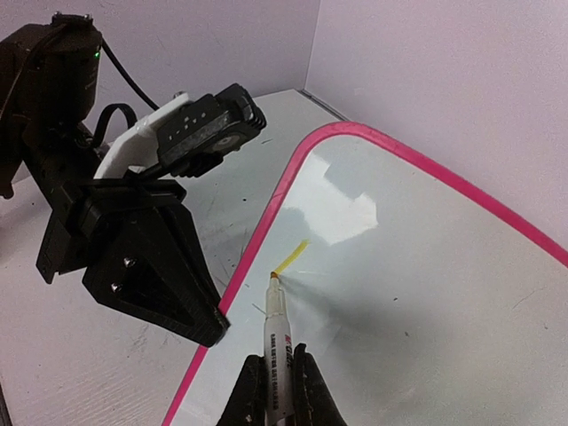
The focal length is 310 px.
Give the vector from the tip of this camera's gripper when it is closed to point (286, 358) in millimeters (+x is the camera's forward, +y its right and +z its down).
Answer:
(-5, 0, -5)

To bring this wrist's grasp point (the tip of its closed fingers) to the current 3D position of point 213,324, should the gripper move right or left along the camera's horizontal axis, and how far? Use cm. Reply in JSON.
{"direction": "left", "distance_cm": 3.6}

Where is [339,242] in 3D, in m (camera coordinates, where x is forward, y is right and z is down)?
(0.131, 0.027, 0.013)

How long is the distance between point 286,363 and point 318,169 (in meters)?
0.080

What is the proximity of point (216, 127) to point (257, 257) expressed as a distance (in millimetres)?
64

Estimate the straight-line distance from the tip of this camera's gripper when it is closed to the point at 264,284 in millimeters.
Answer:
56

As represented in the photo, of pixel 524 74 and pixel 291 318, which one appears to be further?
pixel 524 74

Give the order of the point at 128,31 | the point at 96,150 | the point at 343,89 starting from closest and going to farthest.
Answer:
the point at 96,150, the point at 128,31, the point at 343,89

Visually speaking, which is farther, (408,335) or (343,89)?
(343,89)

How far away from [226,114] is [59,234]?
0.331 ft

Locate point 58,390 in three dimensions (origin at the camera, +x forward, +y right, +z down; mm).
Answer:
(226, -231, 186)

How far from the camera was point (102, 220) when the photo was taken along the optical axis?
5.01 inches

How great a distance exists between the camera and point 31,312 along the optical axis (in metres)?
0.273

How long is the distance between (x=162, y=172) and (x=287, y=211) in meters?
0.074

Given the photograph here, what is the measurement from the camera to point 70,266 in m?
0.136

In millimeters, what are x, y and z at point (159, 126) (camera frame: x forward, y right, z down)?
(142, -60, -44)

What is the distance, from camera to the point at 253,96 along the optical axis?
67.4cm

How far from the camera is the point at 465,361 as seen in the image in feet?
0.364

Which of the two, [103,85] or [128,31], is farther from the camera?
[103,85]

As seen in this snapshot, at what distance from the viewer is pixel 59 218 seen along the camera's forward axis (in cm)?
12.3

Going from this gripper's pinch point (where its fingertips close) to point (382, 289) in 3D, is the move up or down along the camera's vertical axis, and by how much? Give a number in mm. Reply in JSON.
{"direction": "up", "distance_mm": 18}

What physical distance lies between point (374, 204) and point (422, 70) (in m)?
0.484

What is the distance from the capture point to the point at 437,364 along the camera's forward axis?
0.116 m

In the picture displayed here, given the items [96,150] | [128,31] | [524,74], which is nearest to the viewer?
[96,150]

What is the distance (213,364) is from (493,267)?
15.7 cm

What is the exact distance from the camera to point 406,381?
12.3cm

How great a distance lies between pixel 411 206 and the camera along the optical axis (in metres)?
0.118
